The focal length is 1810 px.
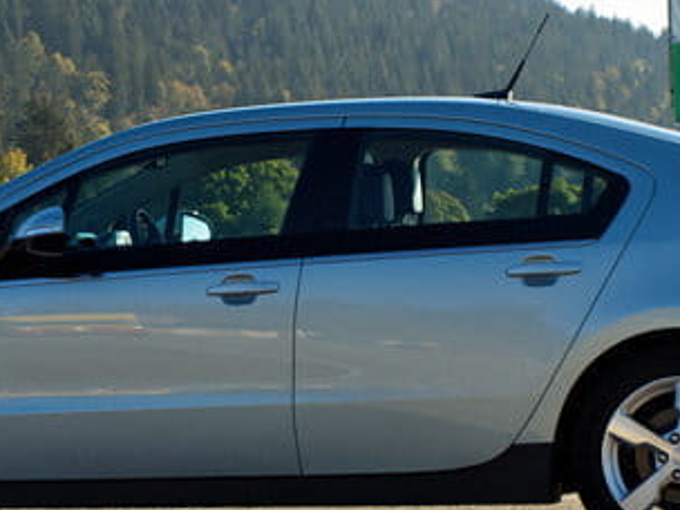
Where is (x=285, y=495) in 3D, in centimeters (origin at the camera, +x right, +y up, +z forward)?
(-20, -89, 669)

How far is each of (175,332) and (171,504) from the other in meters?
0.65

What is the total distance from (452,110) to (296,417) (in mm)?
1345

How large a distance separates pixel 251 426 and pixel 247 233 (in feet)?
2.43

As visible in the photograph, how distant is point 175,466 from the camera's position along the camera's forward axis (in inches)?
266

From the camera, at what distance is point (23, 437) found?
687 centimetres

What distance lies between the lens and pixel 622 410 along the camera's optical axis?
21.2 ft

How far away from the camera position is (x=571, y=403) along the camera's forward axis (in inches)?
259

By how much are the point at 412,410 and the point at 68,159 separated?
1.73 m

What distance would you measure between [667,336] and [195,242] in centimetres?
179

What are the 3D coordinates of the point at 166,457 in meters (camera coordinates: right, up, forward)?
(-0.65, -0.76, 6.75)

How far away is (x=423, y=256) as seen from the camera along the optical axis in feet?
21.9

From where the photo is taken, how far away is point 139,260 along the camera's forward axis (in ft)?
22.7

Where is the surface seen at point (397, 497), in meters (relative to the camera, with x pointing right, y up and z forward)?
(0.21, -0.89, 6.65)

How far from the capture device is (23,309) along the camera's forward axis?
693 cm

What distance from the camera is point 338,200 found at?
22.5 feet

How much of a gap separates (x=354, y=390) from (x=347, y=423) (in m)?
0.13

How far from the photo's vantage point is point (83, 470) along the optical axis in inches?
269
